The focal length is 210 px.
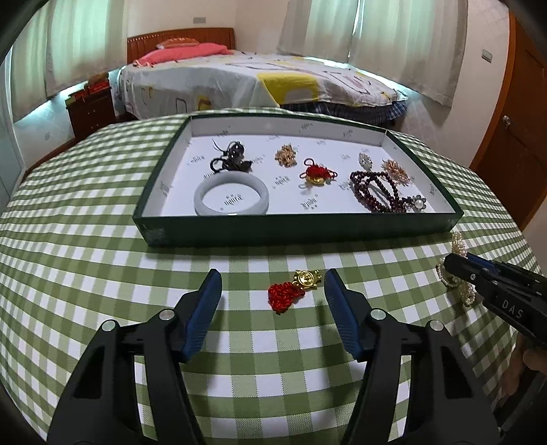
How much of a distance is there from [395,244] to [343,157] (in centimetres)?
15.2

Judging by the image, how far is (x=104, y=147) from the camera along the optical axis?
0.888ft

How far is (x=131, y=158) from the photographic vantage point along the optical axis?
245 mm

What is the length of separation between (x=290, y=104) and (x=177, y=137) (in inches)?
15.28

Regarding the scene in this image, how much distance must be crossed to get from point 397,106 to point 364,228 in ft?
4.822

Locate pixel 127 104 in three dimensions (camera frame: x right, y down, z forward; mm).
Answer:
(-1230, -979, 1246)

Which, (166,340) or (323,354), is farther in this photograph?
(323,354)

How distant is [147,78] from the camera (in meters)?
0.819

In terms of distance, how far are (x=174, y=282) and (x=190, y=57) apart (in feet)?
6.808

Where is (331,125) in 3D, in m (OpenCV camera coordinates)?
(0.092, -0.153, 0.305)

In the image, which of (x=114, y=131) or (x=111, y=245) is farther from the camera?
(x=114, y=131)

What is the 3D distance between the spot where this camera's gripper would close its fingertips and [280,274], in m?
0.021

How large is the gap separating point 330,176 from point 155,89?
3.354ft

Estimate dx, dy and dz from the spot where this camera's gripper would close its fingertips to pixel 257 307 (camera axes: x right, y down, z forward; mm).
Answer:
(-10, 22, 1)

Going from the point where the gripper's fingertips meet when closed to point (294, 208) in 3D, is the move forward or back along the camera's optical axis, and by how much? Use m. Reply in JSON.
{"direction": "forward", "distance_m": 0.067}

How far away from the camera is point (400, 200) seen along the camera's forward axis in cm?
23.0

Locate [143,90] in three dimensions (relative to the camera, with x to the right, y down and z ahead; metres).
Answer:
(-0.776, -0.779, 0.894)

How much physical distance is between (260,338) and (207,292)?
0.169ft

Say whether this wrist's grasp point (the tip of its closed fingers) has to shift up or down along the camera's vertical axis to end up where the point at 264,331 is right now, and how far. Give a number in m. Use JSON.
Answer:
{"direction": "down", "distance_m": 0.034}

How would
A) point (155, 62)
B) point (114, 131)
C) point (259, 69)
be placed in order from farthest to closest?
point (155, 62)
point (259, 69)
point (114, 131)

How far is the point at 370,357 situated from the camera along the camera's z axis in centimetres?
5.9

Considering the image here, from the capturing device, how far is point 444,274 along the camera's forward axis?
157 mm

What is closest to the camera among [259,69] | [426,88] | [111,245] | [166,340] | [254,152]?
[166,340]

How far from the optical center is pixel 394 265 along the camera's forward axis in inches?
6.42

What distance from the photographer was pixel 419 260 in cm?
16.9

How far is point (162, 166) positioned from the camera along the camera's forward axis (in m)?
0.183

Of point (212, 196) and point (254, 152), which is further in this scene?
point (254, 152)
